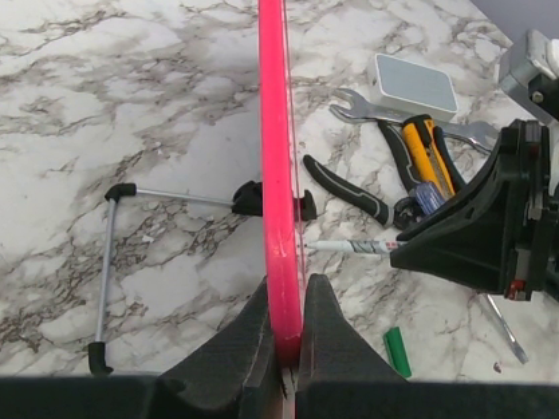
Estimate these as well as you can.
If this picture were projected onto a translucent screen, which side would the small white box at (404, 86) be on for someone watching from behind it: left or right?
left
Would a gripper entering from the right border of the photo reach the small white box at (404, 86) sooner than one entering from the left border?
yes
